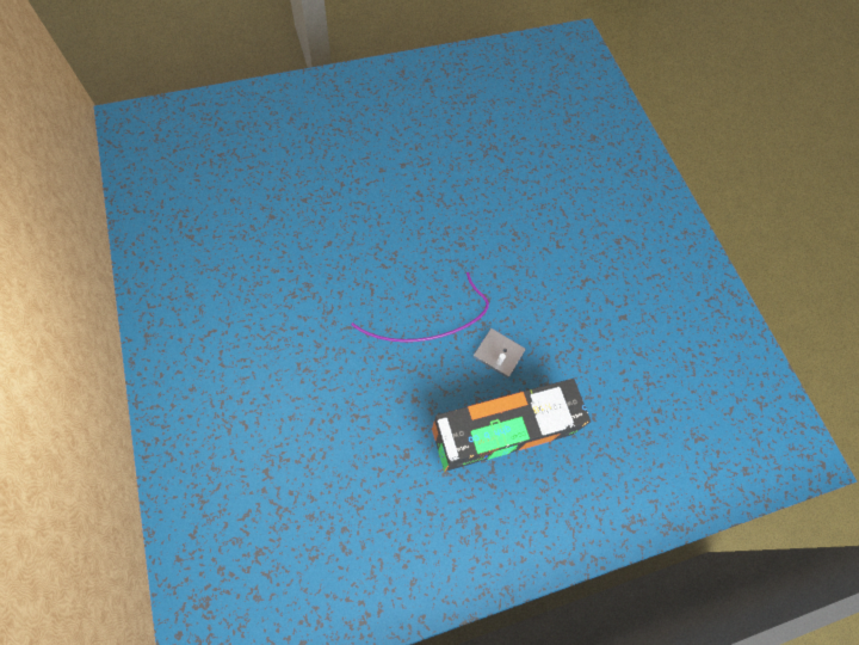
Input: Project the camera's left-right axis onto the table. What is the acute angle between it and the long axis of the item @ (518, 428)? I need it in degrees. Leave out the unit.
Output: 16
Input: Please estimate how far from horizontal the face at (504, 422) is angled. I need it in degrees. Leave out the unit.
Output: 0
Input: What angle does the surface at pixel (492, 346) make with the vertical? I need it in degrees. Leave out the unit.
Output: 90
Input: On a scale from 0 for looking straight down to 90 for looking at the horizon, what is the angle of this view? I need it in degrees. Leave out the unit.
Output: 23
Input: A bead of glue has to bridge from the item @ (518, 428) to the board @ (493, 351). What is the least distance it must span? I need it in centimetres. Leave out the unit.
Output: 5
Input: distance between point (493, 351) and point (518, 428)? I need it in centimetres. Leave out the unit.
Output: 18
